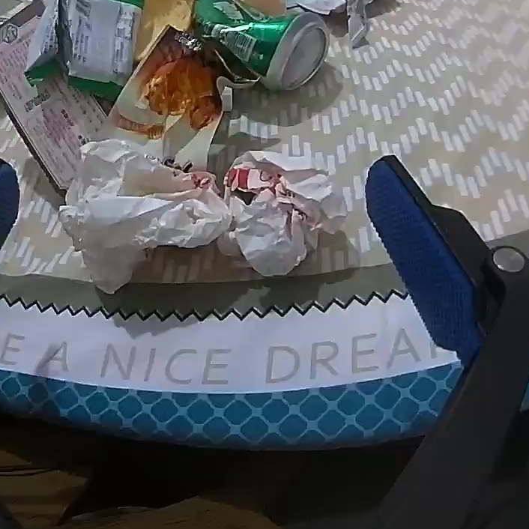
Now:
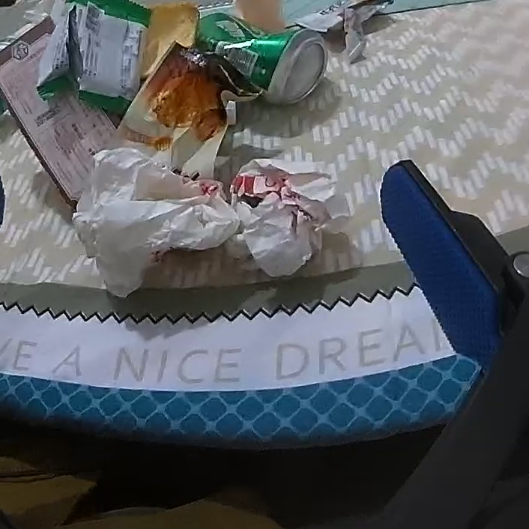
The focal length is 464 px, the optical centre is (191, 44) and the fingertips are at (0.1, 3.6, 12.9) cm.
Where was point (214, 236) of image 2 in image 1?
[204, 234]
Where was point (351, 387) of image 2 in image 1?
[342, 393]
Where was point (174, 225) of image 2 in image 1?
[163, 222]
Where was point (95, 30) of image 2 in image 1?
[86, 12]
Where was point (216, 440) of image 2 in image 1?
[203, 442]
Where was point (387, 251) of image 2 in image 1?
[384, 251]
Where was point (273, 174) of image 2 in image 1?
[268, 169]
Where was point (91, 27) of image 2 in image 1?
[81, 9]
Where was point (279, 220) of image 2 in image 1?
[273, 219]
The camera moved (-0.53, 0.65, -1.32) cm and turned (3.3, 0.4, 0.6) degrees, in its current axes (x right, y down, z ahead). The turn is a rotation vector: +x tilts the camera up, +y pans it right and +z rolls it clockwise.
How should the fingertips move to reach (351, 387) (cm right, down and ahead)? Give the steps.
Same point in image 1: (342, 393)
Lens distortion: too large to triangulate
Depth by eye ≈ 15.5 cm
Right of the camera ≈ 7.1 cm
Down from the camera ≈ 15.3 cm
Offset = (right, down, depth) - fingertips = (7.1, 15.3, 15.5) - (0.1, 3.6, 12.9) = (7.0, 11.7, 2.6) cm
Between the fingers? no
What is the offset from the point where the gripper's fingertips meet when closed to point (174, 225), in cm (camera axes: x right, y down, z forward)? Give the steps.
Same point in image 1: (163, 222)
Lens distortion: small
Without the rotation = (163, 222) rotated by (-3.3, -0.4, -0.6) degrees = (161, 254)
Shift in y = 254 - 225 = 29 px
Pixels from centre = 254 - 44 = 210 px
Depth = (focal length · move down - pixels from centre · move ahead) / shift = (464 · 0.65 - 210 · (-1.32)) / 29 = (301.6 - (-277.2)) / 29 = 578.8 / 29 = 20.0 cm
Right of the camera ≈ -0.8 cm
Down from the camera ≈ 8.3 cm
Offset = (right, down, depth) - fingertips = (-0.8, 8.3, 20.0) - (0.1, 3.6, 12.9) = (-0.9, 4.7, 7.1) cm
Between the fingers? no
